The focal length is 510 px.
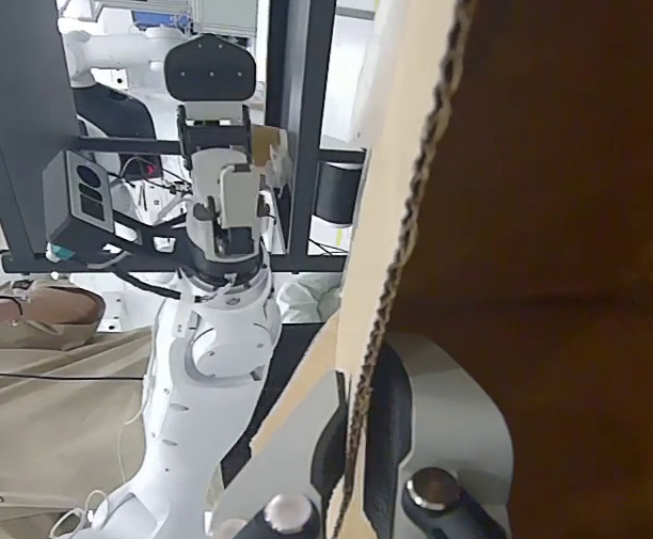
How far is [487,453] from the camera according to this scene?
8.4cm

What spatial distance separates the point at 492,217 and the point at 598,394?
0.263 ft

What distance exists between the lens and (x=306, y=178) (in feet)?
2.098

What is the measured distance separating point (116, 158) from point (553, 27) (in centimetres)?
137.1

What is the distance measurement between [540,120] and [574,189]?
0.034 meters

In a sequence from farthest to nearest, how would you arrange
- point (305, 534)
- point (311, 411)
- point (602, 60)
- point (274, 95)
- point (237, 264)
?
point (274, 95) > point (237, 264) > point (602, 60) > point (311, 411) > point (305, 534)

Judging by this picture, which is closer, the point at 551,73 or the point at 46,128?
the point at 551,73

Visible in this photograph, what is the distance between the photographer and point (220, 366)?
48.4cm

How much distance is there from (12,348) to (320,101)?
0.664 metres

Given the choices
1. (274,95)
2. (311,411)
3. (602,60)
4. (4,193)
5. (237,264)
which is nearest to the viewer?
(311,411)

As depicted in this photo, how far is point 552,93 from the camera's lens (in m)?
0.152

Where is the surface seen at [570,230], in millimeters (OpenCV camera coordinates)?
(93, -15, 190)

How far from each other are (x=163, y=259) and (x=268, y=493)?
0.349 metres

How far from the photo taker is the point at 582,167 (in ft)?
0.561

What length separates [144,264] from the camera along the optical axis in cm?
41.2

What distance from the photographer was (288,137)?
73.1cm

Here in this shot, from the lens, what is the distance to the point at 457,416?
0.294 feet

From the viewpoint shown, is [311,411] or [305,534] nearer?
[305,534]

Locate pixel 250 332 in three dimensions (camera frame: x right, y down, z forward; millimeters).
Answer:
(-69, 60, 468)

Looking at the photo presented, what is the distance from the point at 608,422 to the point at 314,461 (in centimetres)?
13.9

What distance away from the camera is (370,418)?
0.340 ft

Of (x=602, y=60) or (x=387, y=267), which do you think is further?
(x=602, y=60)

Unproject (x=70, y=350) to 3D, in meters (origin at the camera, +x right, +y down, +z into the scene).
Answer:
(-0.416, 0.137, 0.865)
